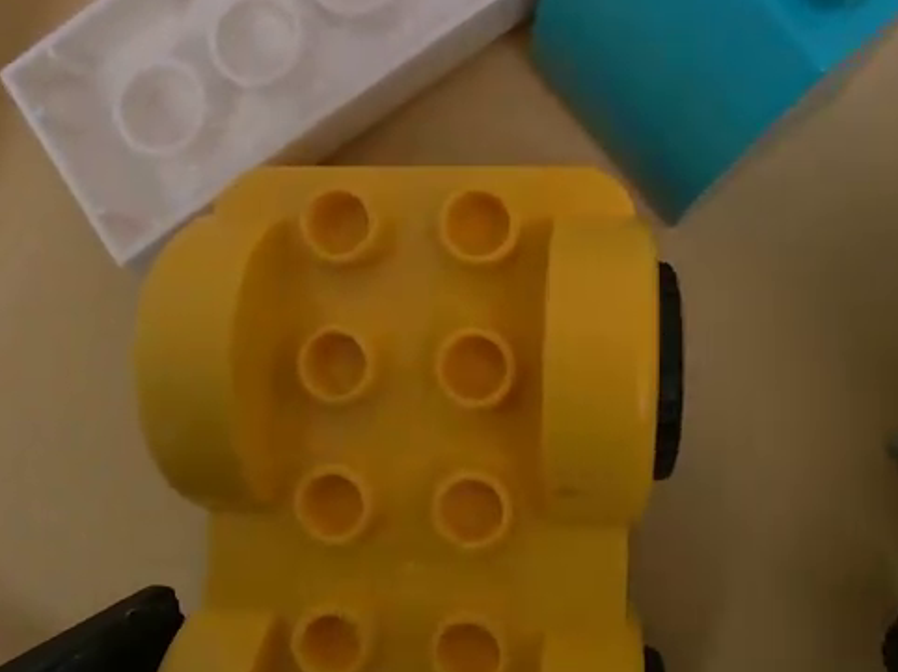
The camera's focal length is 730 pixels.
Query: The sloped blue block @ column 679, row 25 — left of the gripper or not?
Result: Nope.
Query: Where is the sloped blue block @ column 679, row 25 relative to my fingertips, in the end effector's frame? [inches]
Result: It's 0.6 inches to the right, 2.8 inches up and 0.8 inches forward in the gripper's frame.
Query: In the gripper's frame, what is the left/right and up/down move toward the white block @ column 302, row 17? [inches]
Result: To line the gripper up with the white block @ column 302, row 17 in its own frame, it should move 1.3 inches to the left and 2.8 inches up.
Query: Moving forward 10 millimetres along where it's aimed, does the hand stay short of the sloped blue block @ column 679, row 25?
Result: Yep.
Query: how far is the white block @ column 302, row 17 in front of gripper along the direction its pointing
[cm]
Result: Close to 4.0 centimetres.
